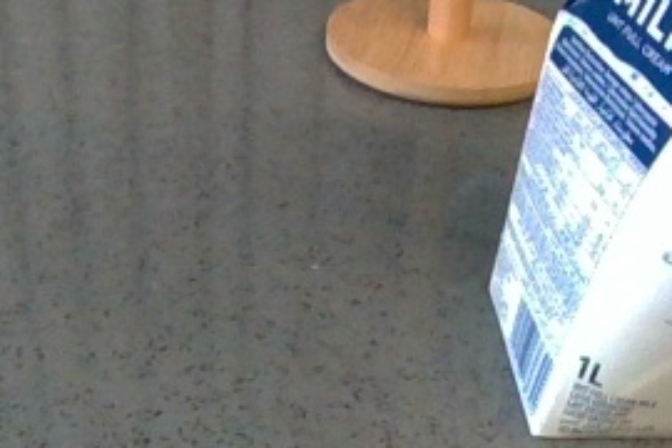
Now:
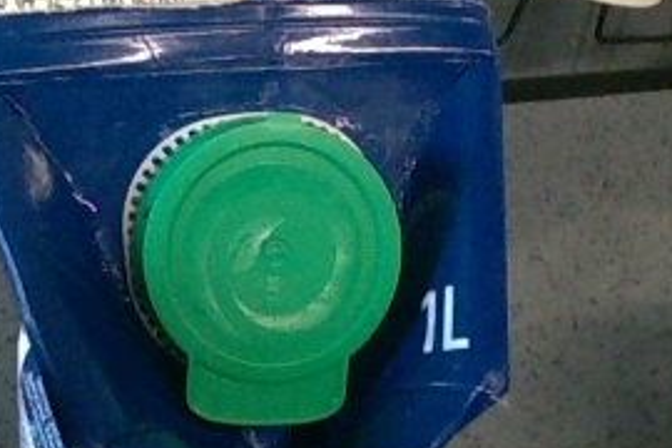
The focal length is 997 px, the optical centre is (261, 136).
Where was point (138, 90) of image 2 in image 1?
out of view
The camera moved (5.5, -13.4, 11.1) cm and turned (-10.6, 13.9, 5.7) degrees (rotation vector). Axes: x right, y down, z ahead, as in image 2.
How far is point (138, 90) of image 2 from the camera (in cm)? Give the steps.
Match in image 1: out of view, so can't triangulate
Depth by eye ≈ 11.1 cm
